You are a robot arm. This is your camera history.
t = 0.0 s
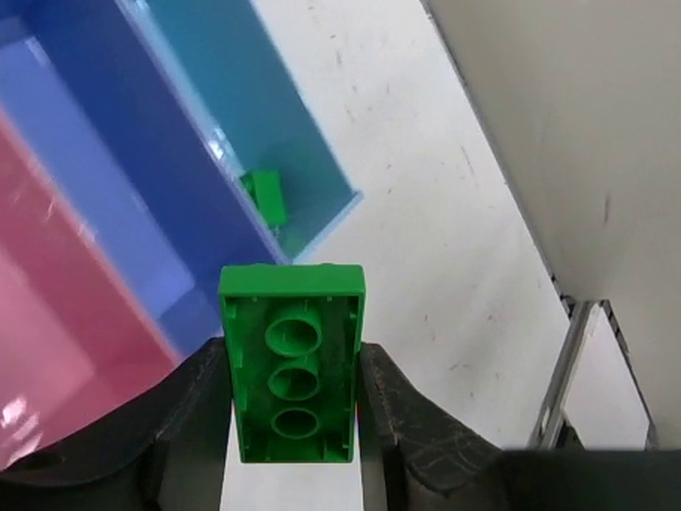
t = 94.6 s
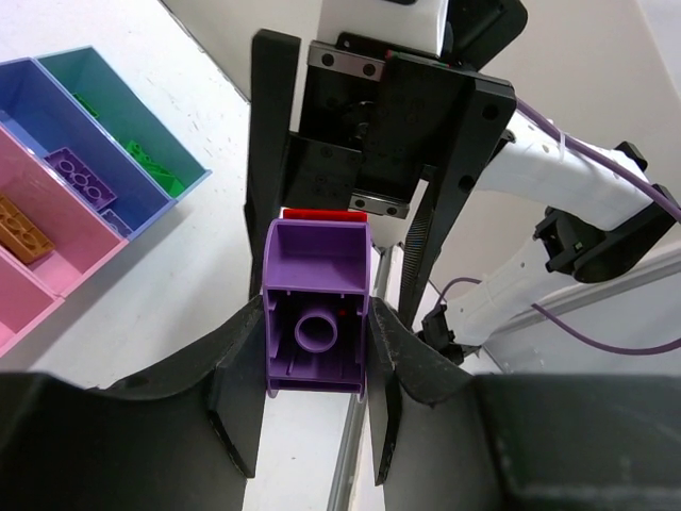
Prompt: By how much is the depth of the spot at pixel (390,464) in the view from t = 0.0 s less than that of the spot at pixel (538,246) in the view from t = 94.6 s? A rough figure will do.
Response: 41 cm

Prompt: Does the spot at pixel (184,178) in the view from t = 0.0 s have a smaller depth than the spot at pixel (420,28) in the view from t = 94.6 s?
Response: no

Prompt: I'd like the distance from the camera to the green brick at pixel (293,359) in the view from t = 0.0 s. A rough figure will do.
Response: 14 cm

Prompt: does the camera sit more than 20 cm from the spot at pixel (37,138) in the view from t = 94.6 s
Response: yes

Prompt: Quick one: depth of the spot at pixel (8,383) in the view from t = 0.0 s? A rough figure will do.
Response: 24 cm

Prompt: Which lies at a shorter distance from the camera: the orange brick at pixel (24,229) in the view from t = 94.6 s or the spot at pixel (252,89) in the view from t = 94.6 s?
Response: the spot at pixel (252,89) in the view from t = 94.6 s

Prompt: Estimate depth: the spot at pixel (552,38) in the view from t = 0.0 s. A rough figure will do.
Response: 64 cm

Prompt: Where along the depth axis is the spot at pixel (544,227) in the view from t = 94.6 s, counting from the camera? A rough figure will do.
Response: 49 cm

